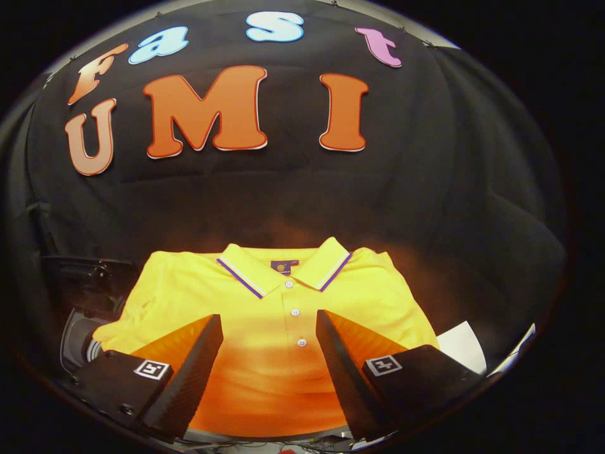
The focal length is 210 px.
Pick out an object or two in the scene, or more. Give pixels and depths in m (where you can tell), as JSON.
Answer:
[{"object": "folded yellow polo shirt", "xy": [269, 302], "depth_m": 0.245}, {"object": "white sheet", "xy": [461, 342]}, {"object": "dark washing machine", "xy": [81, 297]}]

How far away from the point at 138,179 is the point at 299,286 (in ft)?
2.126

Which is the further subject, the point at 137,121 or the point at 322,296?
the point at 137,121

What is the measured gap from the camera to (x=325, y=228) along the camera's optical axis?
2.589ft

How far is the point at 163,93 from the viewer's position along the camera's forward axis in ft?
1.248

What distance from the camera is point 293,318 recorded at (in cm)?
22.4

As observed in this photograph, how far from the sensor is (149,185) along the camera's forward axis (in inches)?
21.00

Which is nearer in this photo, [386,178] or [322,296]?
[322,296]

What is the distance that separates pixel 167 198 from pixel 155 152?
0.185 m

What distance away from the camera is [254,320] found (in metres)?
0.218

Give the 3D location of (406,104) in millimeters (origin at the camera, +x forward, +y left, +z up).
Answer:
(588, -435, 544)

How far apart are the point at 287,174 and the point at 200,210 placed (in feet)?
1.052

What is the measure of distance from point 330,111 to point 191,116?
0.425 meters

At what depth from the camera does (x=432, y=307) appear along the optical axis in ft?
3.222

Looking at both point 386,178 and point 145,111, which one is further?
point 386,178

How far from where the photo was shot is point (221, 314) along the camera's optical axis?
0.217 m

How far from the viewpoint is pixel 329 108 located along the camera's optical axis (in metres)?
0.556

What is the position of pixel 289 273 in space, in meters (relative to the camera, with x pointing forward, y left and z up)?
(0.300, 0.018, -0.079)
